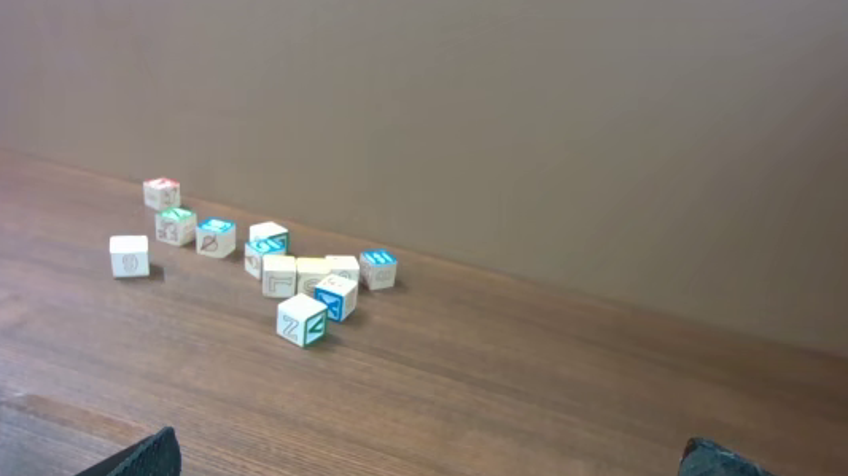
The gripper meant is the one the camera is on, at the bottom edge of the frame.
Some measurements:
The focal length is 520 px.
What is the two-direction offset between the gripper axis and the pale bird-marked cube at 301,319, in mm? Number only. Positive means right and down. (-106, 138)
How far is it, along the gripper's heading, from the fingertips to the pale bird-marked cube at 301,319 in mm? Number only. 293
